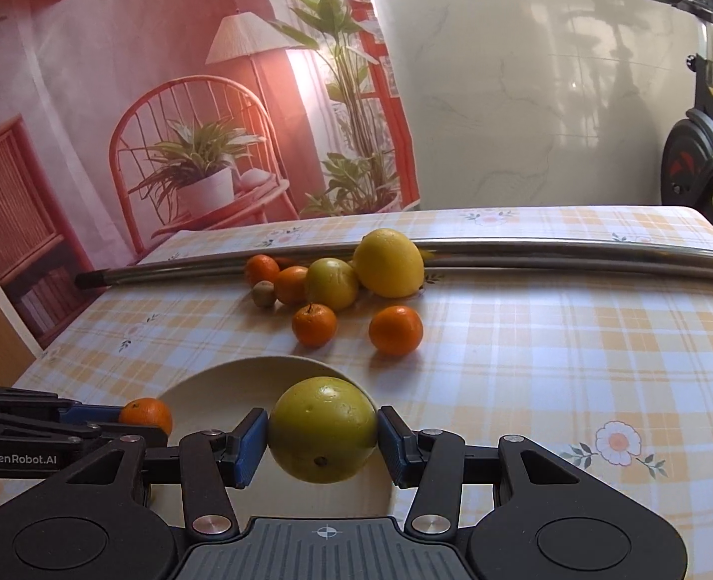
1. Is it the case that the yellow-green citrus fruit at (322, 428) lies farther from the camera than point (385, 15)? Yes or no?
no
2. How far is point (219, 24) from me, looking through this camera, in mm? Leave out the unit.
673
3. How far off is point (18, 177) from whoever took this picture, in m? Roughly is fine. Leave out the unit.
0.48
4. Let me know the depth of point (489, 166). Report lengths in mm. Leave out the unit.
1259
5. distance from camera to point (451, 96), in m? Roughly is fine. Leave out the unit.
1.16
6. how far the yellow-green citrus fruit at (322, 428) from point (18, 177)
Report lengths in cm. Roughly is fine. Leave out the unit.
79
